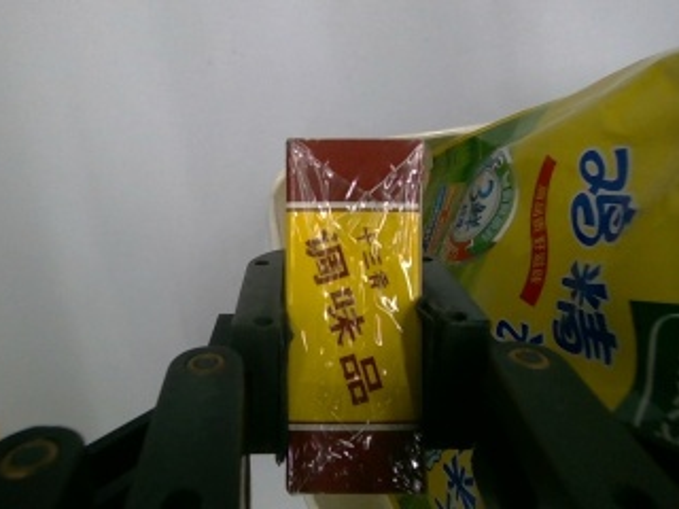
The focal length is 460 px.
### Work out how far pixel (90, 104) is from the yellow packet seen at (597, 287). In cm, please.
Approx. 22.5 centimeters

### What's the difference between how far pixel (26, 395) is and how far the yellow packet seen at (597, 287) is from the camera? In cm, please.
Approx. 12.0 centimeters

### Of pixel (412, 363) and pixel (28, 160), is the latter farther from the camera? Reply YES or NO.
YES

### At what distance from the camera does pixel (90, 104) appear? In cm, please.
Approx. 21.6 centimeters

